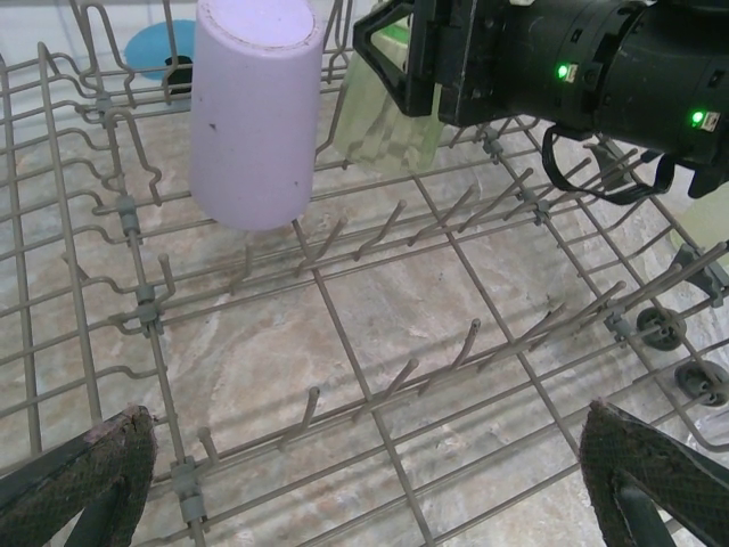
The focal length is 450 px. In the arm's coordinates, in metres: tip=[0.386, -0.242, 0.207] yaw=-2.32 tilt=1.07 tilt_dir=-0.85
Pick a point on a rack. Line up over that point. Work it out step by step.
Rack: at (391, 430)
Spot straight below the gripper: (306, 514)
Error right in the picture: about 0.052 m
Error up in the picture: about 0.051 m
Picture right, in the arm's axes = (cos(yaw), sin(yaw)) = (cos(-2.32), sin(-2.32)) = (-0.681, -0.732)
Picture up, in the arm's axes = (-sin(yaw), cos(yaw)) = (0.732, -0.681)
Move = error right * picture right + error up * picture up = 0.052 * (-0.681, -0.732) + 0.051 * (0.732, -0.681) = (0.002, -0.073) m
New position = tip + move = (0.386, -0.242) + (0.002, -0.073) = (0.388, -0.315) m
Distance to move = sqrt(0.002^2 + (-0.073)^2) = 0.073 m
Lined up before moving (within 0.02 m)? 0.073 >= 0.02, so no
